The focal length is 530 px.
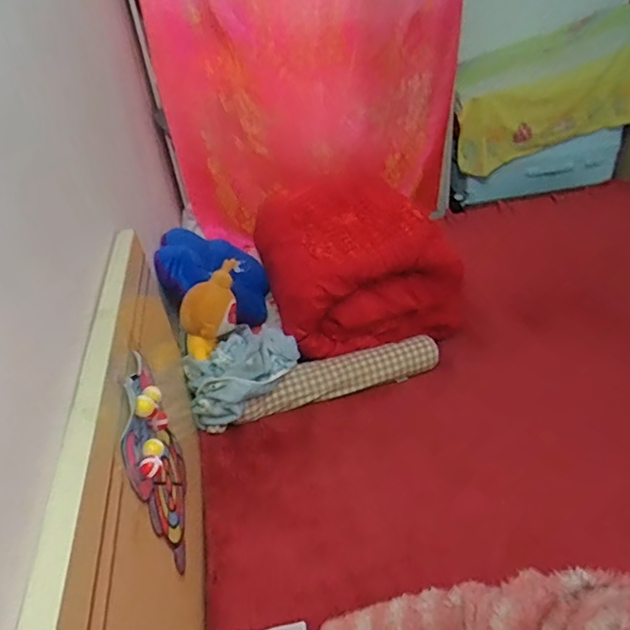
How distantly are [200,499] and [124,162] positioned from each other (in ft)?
3.083

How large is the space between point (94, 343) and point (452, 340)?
36.90 inches

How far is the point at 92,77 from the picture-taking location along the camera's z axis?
1359 mm

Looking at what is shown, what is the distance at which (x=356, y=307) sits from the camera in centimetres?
129.7

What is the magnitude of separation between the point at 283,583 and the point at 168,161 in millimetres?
1489

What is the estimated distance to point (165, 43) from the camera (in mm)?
1669

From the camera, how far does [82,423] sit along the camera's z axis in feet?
2.116

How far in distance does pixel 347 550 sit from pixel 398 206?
0.831 m

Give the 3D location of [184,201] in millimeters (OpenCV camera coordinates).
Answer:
(-484, -420, 1967)

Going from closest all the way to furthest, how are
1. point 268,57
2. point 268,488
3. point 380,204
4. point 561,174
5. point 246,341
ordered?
point 268,488 < point 246,341 < point 380,204 < point 268,57 < point 561,174

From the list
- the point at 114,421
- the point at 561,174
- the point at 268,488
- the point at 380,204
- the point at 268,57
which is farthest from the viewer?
the point at 561,174

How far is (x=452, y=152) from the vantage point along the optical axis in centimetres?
208.1

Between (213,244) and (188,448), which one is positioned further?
(213,244)

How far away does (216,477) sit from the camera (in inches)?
45.37

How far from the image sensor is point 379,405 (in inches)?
49.45

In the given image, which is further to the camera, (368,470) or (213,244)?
(213,244)

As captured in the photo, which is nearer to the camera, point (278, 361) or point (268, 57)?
point (278, 361)

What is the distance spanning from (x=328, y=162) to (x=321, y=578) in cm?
139.7

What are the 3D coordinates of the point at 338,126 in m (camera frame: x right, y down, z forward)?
(0.084, -0.671, 1.890)

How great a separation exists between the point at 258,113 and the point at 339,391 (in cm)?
104.8

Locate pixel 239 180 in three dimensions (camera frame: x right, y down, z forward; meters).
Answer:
(-0.270, -0.482, 1.895)

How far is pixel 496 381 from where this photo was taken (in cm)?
145.2

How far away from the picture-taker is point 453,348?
1.416 metres
